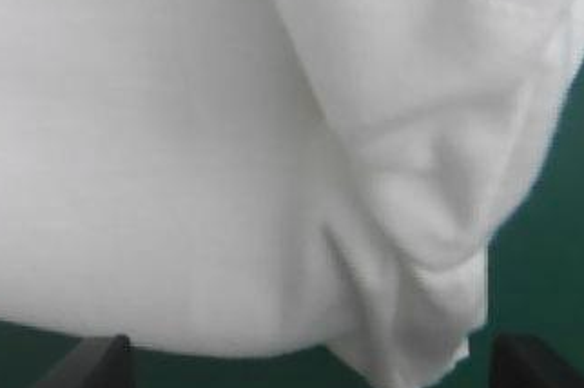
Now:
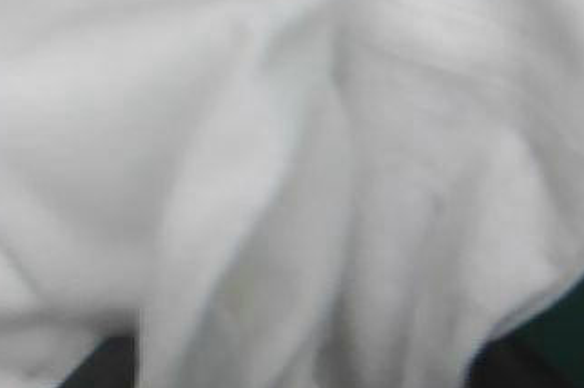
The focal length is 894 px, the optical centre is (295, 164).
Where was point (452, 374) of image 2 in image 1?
moved
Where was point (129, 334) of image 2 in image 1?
moved
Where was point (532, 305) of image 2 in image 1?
moved
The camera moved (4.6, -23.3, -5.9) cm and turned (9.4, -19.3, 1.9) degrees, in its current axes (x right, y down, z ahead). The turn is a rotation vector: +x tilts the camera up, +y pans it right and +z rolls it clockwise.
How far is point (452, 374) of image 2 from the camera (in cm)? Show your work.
In image 1: it moved, so can't triangulate
Depth by eye ≈ 11.6 cm
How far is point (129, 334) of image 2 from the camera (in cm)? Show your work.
In image 1: it moved, so can't triangulate
Depth by eye ≈ 11.7 cm
